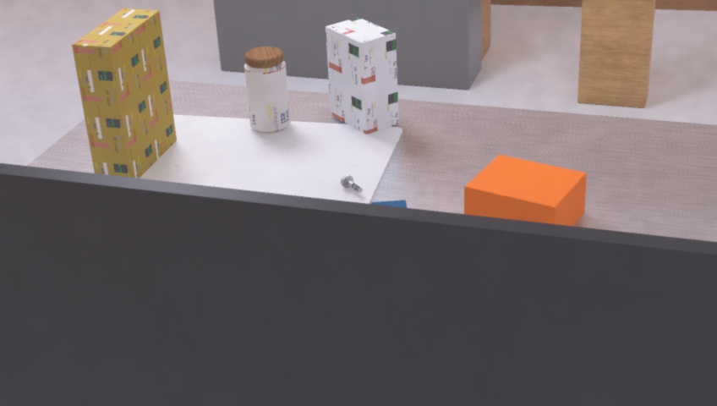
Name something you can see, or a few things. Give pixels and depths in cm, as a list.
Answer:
- bolt [349,183]: 162.9 cm

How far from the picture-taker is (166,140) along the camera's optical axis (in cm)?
177.8

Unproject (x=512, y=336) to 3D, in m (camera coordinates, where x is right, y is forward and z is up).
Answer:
(0.134, 0.990, -0.116)

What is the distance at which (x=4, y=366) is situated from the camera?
1.208 m

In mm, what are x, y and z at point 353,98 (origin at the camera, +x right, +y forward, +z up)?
(-9, 1797, 165)

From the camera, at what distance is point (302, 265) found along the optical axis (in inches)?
40.30

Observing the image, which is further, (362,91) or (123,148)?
(362,91)

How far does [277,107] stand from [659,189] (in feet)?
1.963

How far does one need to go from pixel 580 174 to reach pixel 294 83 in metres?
2.290

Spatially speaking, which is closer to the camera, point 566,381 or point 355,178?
point 566,381

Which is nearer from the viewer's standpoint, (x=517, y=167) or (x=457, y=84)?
(x=517, y=167)

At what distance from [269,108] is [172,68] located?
218.1cm

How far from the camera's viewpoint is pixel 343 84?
1807mm

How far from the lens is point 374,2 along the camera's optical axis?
11.664 feet

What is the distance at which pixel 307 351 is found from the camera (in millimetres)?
1070

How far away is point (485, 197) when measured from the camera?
1492mm

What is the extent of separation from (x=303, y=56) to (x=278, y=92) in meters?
1.959

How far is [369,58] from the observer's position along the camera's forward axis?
1.745 meters
